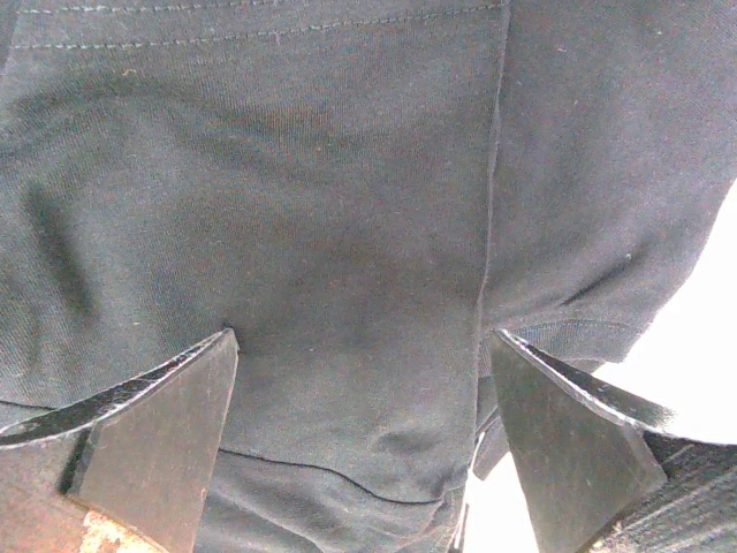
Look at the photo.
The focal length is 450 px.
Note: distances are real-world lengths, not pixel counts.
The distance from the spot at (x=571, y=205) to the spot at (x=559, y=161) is 0.020 m.
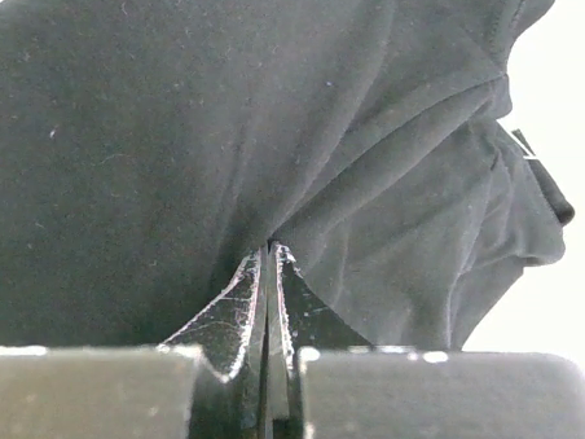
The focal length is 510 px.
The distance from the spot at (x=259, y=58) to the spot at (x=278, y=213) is 0.047 m.
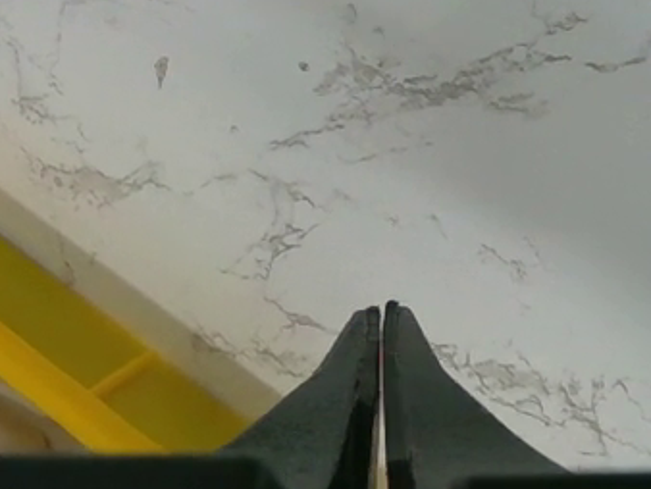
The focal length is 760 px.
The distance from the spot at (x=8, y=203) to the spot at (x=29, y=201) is 0.013 m.
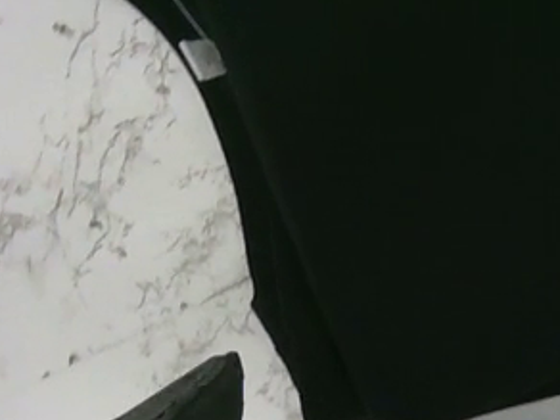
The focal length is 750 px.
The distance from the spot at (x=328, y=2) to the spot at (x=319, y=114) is 0.034 m.
